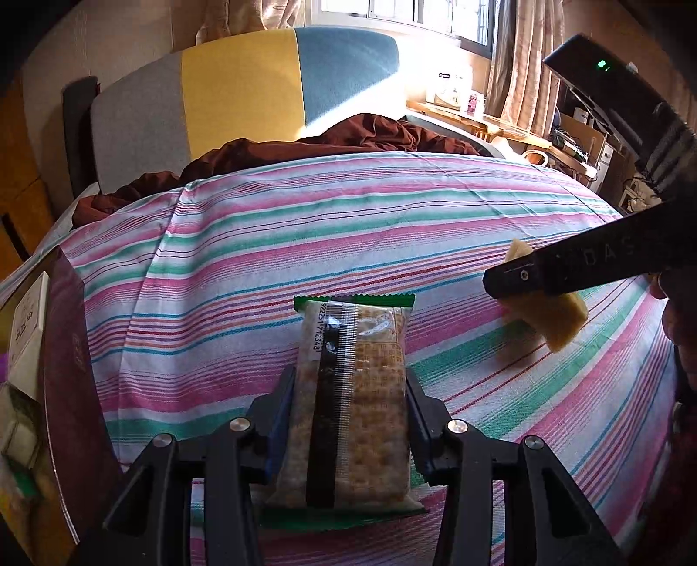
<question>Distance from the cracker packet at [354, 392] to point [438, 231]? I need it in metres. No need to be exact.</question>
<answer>Around 0.18 metres.</answer>
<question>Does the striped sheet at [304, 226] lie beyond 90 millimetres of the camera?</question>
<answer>Yes.</answer>
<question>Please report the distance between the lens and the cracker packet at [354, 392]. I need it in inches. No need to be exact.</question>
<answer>Around 4 inches.</answer>
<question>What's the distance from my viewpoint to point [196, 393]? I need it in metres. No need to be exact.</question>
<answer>Around 0.12 metres.</answer>
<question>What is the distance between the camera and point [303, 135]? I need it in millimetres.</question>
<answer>Around 734 millimetres.</answer>
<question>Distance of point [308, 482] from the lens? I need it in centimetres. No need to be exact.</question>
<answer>Around 7 centimetres.</answer>
